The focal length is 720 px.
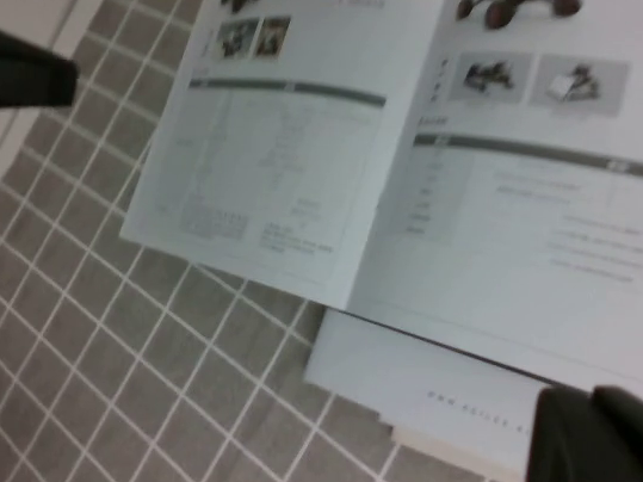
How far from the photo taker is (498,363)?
1.195 feet

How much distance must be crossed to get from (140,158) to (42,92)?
212 millimetres

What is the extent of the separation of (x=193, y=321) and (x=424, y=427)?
184mm

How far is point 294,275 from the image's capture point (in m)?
0.446

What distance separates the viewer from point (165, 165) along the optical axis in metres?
0.539

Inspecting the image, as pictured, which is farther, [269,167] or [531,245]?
[269,167]

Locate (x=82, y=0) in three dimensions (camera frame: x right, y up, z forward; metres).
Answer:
(-0.211, 0.213, 0.642)

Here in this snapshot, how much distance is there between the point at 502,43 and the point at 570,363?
0.174 meters

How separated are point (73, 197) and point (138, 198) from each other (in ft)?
0.245

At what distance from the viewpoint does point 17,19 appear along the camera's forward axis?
0.682m

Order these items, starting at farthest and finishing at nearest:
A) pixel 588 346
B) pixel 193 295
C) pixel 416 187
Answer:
pixel 193 295 > pixel 416 187 > pixel 588 346

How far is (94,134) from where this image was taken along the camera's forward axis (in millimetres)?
593

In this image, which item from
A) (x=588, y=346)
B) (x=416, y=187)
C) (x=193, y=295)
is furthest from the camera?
(x=193, y=295)

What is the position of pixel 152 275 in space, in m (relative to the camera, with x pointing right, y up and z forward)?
(-0.124, -0.025, 0.525)

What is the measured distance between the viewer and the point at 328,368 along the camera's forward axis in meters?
0.427

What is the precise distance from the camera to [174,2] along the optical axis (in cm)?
58.6

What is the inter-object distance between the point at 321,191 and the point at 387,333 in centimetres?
10.0

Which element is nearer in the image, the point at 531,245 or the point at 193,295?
the point at 531,245

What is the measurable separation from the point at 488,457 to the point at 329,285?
13.0cm

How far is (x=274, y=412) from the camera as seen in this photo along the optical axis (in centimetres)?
45.1

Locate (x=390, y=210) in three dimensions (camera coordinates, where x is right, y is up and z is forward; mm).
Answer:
(40, 18, 419)

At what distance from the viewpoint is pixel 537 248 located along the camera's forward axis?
1.144 feet

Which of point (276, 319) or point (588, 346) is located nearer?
point (588, 346)
